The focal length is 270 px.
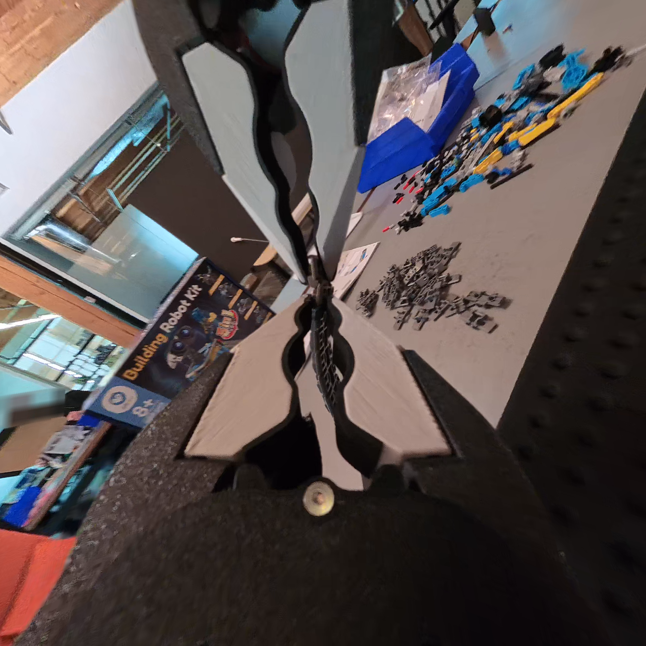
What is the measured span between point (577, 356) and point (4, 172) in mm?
4493

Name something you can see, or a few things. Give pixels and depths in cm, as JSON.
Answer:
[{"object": "grey table", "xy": [472, 349], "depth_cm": 25.6}, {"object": "blue bin", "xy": [412, 146], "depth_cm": 56.0}]

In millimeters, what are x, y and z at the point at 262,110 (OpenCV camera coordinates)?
(-24, -87, 110)

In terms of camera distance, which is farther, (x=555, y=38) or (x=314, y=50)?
(x=555, y=38)

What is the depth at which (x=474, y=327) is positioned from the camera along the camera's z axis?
0.878 ft

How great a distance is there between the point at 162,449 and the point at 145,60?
15.692 feet

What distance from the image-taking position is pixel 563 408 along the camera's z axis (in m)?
0.167

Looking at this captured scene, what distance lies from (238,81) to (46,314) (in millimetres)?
6266

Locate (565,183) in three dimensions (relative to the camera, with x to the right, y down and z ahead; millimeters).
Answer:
(256, -147, 287)

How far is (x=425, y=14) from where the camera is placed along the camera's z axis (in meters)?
3.368

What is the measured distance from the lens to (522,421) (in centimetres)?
18.0

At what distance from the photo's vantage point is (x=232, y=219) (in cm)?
59.1

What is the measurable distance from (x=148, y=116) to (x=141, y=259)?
189.1 centimetres

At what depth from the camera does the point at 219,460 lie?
0.203ft

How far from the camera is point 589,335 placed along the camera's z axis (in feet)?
0.587

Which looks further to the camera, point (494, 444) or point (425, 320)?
point (425, 320)

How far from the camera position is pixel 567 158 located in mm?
304

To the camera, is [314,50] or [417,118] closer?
[314,50]
